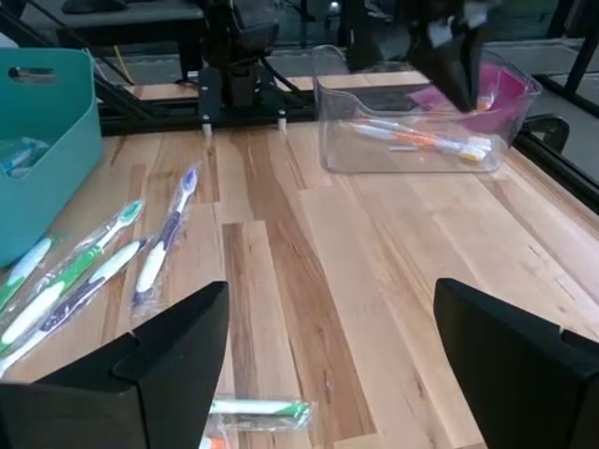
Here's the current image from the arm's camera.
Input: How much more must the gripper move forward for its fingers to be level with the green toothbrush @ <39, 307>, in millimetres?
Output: 179
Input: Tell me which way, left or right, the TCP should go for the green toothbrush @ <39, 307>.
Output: left
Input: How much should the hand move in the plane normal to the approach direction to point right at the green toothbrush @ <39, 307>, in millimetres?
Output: 220 to the left, 119 down
